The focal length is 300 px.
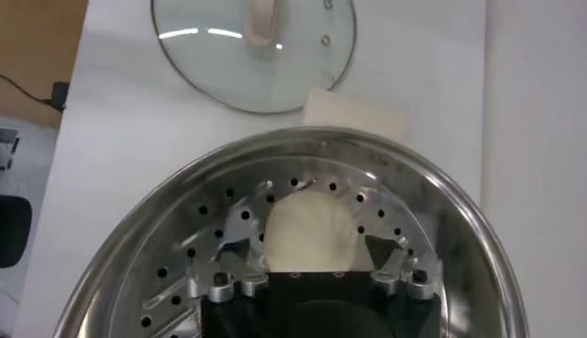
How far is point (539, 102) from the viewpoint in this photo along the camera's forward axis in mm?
485

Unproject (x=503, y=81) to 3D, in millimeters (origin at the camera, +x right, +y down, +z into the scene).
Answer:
(344, -154, 495)

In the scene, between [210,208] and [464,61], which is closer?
[210,208]

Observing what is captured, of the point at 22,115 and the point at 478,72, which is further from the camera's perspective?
the point at 22,115

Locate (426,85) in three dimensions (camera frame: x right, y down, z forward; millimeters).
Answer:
(206, -140, 477)

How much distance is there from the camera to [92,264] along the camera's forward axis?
0.161m

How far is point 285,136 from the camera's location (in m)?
0.234

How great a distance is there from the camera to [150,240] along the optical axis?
217 millimetres

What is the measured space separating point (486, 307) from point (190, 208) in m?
0.239

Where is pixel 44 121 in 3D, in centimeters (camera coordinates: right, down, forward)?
(-81.9, -17.2, 97.4)

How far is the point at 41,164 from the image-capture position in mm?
758

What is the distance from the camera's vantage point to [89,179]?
358mm

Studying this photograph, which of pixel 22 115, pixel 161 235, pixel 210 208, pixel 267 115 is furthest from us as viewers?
pixel 22 115

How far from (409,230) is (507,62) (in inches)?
16.06

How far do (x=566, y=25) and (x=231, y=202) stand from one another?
63.5 centimetres

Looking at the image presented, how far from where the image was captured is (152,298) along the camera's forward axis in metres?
0.222

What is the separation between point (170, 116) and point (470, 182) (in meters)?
0.456

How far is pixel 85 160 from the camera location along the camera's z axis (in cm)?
36.0

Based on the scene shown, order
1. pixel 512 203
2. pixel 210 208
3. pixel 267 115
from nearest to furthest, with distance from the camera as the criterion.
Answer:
pixel 210 208 → pixel 267 115 → pixel 512 203

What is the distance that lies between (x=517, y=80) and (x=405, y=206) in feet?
1.236

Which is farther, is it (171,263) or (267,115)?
(267,115)

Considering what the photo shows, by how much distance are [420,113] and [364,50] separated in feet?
0.427

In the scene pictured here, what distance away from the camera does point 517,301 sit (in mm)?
211
